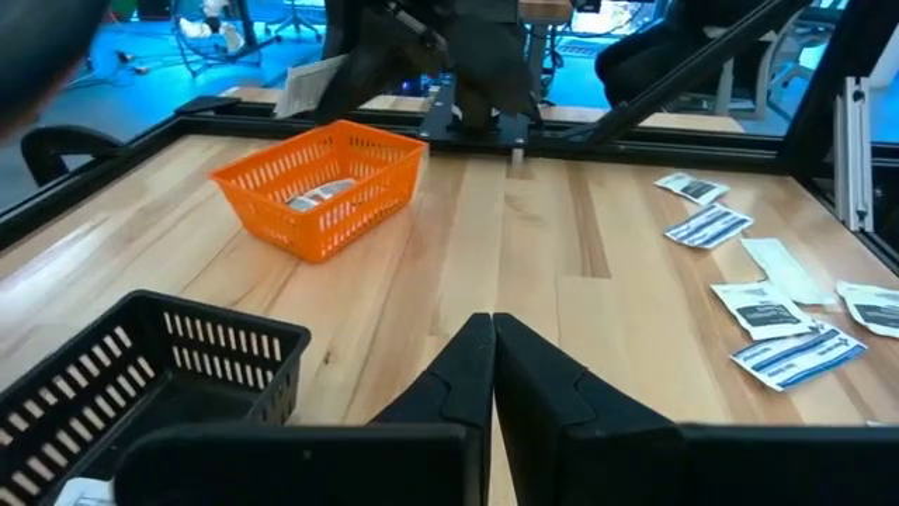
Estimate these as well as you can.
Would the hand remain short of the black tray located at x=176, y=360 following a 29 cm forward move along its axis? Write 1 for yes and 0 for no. 0
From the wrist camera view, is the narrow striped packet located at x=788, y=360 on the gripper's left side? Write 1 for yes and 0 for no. 0
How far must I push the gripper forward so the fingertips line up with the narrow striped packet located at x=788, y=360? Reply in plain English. Ignoring sideways offset, the narrow striped packet located at x=788, y=360 is ahead of the fingertips along the approach axis by 158 mm.
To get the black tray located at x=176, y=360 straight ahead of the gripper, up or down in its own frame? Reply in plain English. To aim directly at the black tray located at x=176, y=360, the end effector must shift, in its own frame, down.
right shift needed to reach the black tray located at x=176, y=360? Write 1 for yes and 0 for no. 0
